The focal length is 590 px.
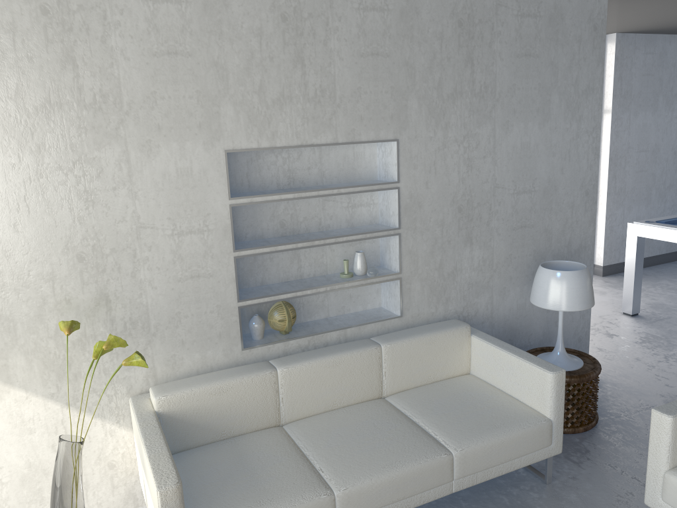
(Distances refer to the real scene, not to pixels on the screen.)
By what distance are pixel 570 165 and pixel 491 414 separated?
5.65ft

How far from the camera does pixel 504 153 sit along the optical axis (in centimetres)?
341

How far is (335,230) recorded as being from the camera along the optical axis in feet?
10.6

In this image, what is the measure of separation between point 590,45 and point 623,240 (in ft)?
11.3

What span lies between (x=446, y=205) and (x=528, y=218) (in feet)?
2.05

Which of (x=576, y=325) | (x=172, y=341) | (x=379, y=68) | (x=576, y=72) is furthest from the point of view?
(x=576, y=325)

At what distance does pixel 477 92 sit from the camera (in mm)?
3251

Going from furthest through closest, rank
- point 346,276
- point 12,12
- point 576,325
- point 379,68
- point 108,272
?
point 576,325 → point 346,276 → point 379,68 → point 108,272 → point 12,12

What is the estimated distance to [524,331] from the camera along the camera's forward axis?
3744 mm

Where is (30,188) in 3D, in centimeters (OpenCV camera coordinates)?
(-126, -27, 239)

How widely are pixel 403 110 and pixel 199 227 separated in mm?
1222

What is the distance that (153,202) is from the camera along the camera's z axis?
8.56 feet

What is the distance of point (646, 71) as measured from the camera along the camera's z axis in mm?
6094

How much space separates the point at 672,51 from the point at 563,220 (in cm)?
379

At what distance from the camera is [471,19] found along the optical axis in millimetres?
3152

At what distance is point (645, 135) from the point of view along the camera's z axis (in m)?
6.26

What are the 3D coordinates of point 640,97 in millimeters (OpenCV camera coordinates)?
(3150, -1632, 6120)

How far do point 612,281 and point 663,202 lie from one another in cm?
123

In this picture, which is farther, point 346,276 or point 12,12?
point 346,276

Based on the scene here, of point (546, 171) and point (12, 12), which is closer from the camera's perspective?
point (12, 12)

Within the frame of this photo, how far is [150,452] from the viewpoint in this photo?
222 centimetres

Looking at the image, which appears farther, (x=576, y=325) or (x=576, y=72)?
(x=576, y=325)

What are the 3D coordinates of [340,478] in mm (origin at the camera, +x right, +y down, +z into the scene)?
(9, 909, 2375)
